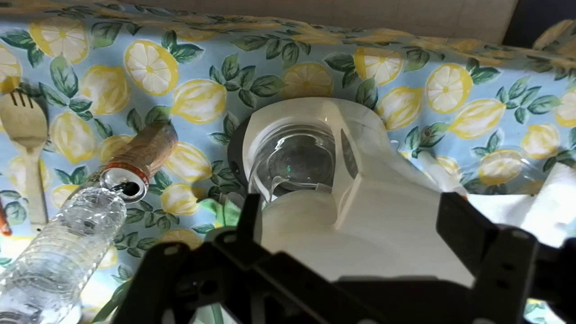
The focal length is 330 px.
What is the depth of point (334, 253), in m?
0.25
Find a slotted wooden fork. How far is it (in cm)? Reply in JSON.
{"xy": [23, 116], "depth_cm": 50.7}
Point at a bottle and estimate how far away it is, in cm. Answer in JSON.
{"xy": [47, 276], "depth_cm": 28.9}
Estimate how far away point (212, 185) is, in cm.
59.0
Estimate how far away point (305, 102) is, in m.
0.49
